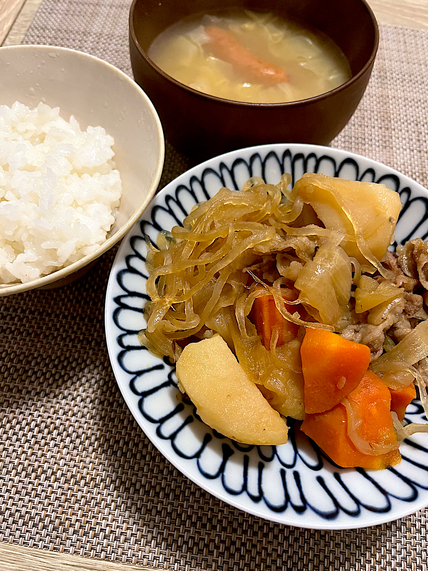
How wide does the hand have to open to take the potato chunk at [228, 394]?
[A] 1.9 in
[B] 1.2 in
B
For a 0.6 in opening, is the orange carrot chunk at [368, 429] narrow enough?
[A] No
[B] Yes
A
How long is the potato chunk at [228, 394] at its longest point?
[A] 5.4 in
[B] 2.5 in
B
